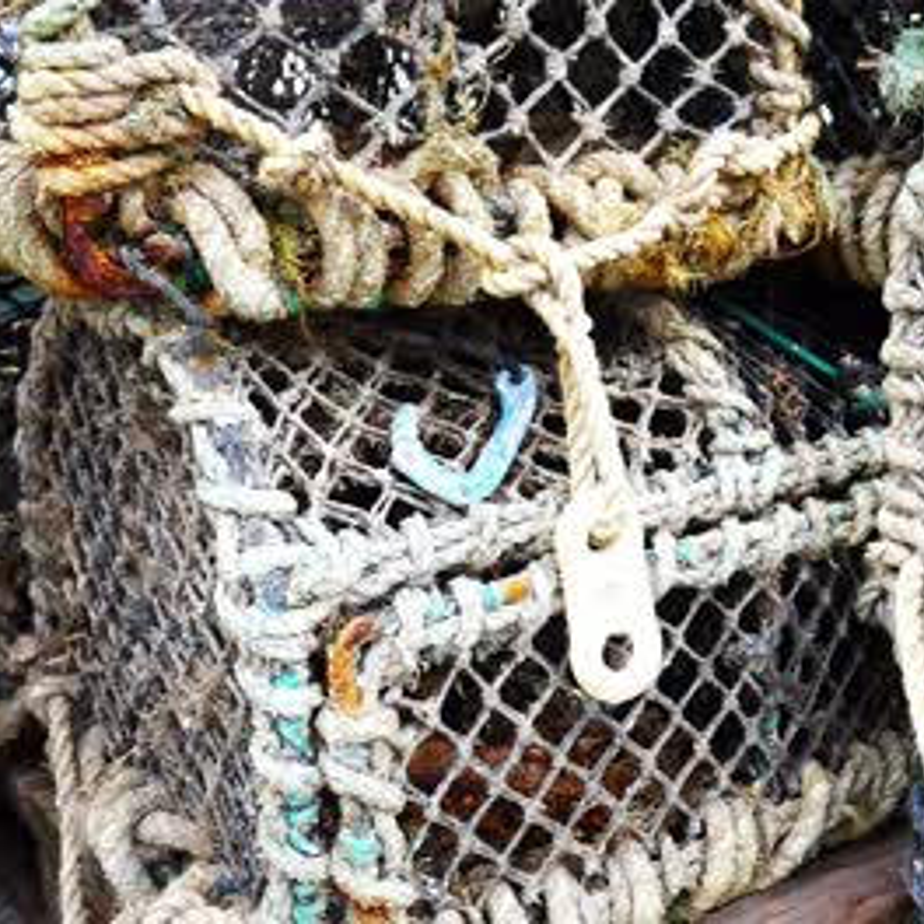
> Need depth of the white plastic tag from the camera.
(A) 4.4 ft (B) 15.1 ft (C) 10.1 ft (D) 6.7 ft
A
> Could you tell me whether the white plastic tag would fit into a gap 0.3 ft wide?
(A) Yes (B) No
A
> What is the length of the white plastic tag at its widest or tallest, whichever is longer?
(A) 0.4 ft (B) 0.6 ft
A
